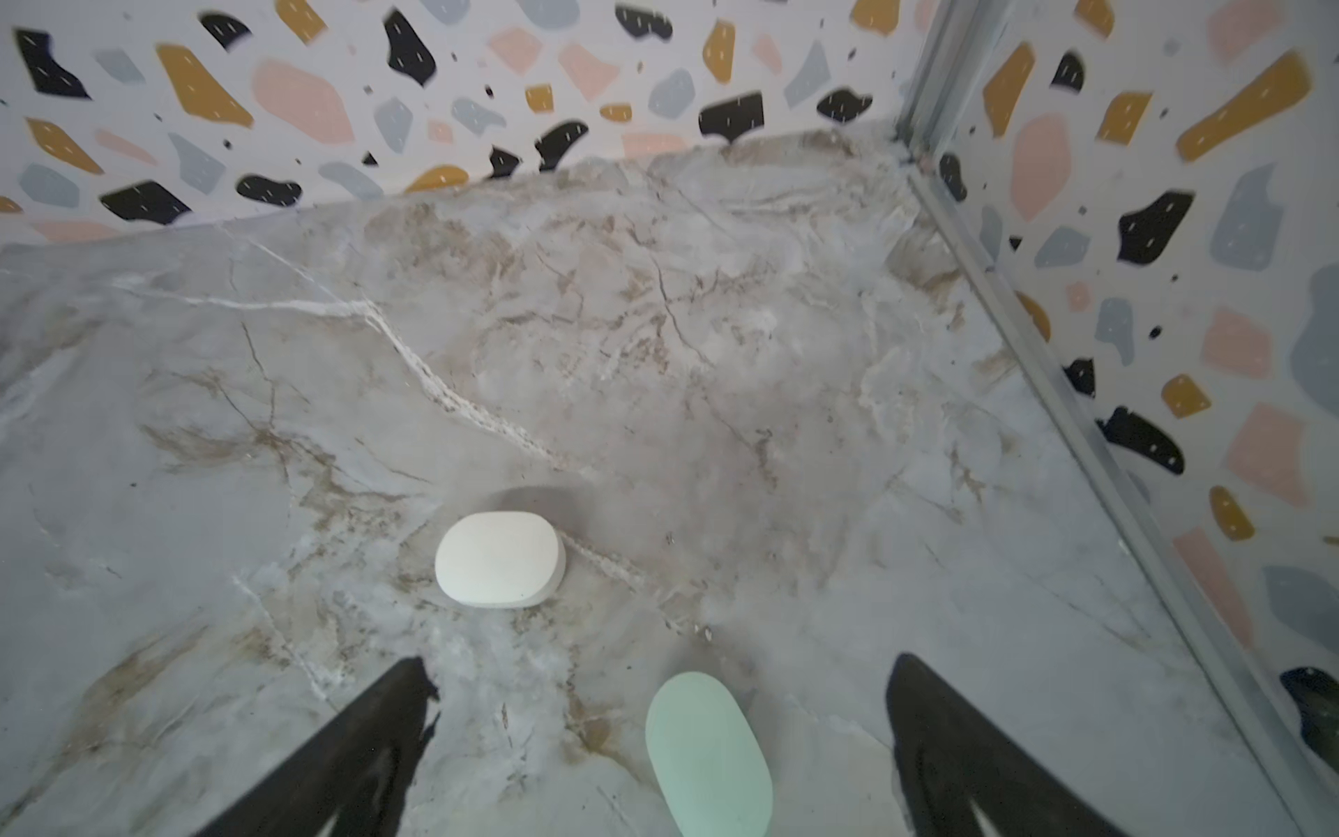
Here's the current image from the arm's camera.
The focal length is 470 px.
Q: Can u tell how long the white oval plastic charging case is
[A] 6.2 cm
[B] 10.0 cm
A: A
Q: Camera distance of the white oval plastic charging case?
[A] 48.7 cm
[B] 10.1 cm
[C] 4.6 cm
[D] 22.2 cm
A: D
